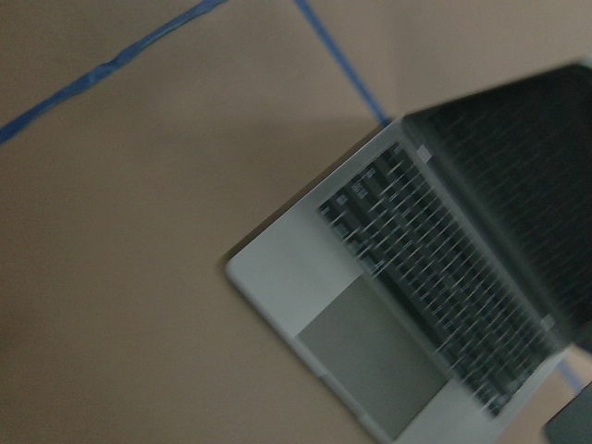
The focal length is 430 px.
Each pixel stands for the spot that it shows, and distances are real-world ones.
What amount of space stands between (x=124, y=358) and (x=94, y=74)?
0.214 m

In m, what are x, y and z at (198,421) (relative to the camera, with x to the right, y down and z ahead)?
(-0.077, 0.155, 0.339)

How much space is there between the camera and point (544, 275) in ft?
1.337

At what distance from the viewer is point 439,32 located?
16.27 inches

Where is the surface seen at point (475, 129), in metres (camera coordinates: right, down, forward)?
(0.132, -0.070, 0.316)

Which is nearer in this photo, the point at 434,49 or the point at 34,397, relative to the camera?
the point at 34,397

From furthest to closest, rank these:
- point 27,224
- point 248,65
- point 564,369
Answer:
point 564,369 > point 248,65 > point 27,224

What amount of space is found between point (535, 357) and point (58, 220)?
45.3 centimetres

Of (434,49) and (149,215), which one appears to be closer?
(149,215)

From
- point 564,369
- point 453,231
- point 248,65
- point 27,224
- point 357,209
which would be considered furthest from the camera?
point 564,369

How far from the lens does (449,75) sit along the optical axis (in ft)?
1.364

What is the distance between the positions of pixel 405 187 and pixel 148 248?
22.8 cm

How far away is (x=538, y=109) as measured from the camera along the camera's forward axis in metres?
0.246

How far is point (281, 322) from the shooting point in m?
0.359

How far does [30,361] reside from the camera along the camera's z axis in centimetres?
30.5

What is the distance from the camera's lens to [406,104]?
1.316ft

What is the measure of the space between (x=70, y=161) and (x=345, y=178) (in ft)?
0.712

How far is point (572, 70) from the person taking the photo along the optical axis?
204mm

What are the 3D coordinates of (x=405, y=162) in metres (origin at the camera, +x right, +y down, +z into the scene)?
(0.100, -0.057, 0.393)

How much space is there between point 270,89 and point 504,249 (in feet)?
0.883

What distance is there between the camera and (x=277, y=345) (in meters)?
0.359

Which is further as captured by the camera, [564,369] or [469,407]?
[564,369]

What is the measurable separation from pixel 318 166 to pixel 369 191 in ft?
0.166
